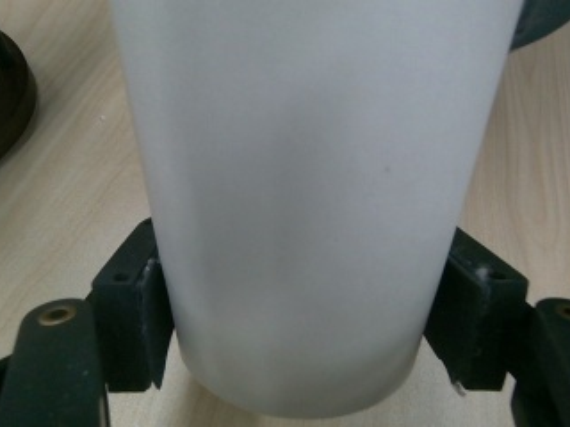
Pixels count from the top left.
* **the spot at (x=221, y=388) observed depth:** 7 cm
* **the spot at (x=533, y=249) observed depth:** 18 cm
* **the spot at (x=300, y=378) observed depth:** 7 cm
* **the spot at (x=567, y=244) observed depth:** 18 cm
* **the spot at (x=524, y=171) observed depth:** 20 cm
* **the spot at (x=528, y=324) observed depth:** 6 cm
